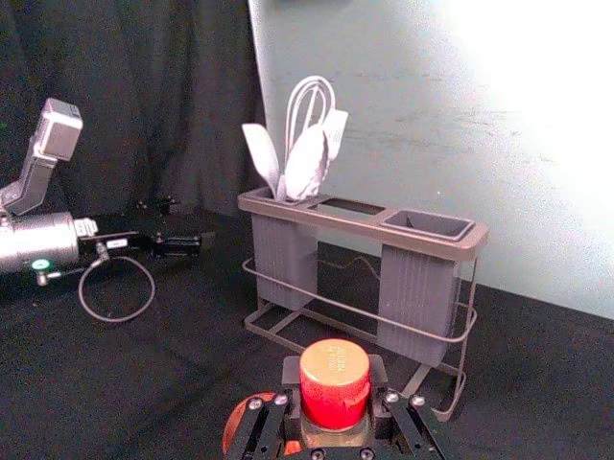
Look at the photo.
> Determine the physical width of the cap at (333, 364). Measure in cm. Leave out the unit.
2.5
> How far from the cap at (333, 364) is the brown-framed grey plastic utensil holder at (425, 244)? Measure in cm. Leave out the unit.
16.6
